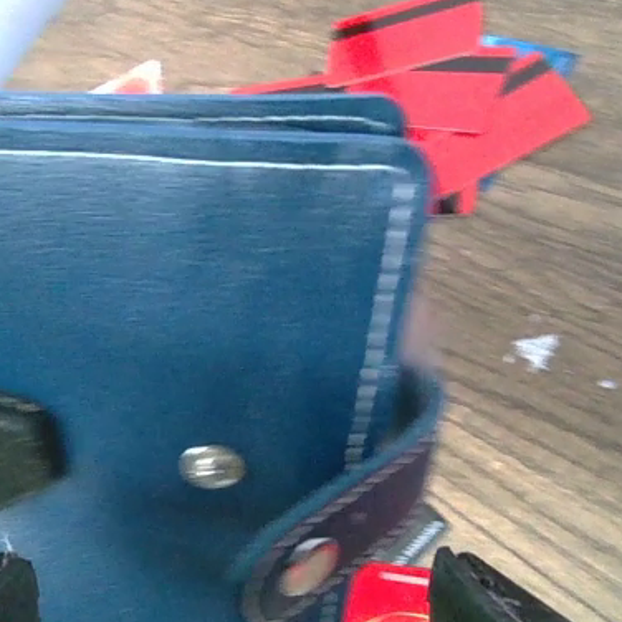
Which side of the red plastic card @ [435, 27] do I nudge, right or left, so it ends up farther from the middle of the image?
left

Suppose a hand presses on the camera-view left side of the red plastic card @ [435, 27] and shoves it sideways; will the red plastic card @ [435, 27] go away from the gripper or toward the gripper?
away from the gripper

